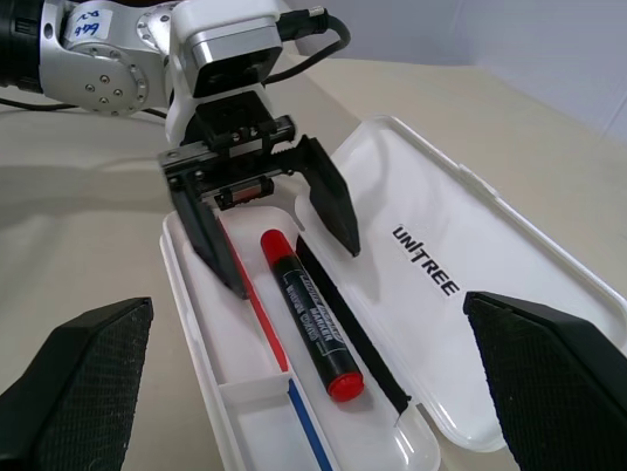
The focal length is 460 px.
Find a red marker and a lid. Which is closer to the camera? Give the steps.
Red marker: at (340, 374), depth ≈ 21.8 cm
Lid: at (441, 238), depth ≈ 24.2 cm
Compare the depths: 21.8 < 24.2
Closer: red marker
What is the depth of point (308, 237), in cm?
30.3
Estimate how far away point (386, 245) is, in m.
0.266
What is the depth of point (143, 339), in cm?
9.8
